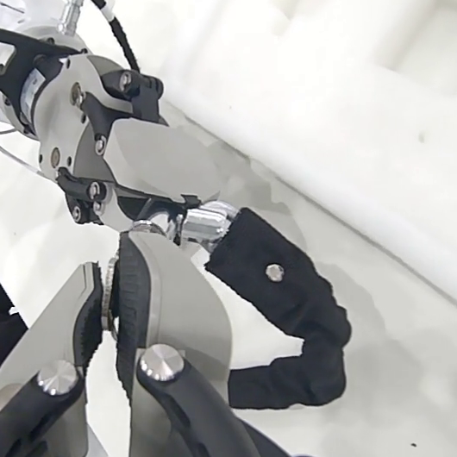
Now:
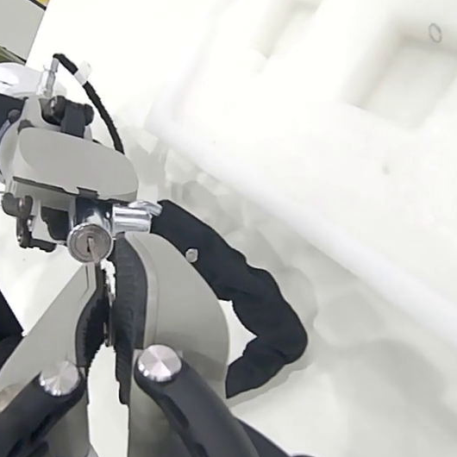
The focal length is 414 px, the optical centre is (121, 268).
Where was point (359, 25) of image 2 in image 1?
out of view
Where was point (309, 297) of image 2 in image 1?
[334, 272]
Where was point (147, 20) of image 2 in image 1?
out of view
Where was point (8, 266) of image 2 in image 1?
out of view
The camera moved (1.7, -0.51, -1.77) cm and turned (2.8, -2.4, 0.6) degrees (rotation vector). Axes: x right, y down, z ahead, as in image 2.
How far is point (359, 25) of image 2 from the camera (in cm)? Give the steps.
Same point in image 1: out of view, so can't triangulate
Depth by eye: about 22.5 cm
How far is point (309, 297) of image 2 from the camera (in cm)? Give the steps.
Same point in image 1: (334, 272)
Lens distortion: too large to triangulate
Depth by eye: about 26.7 cm
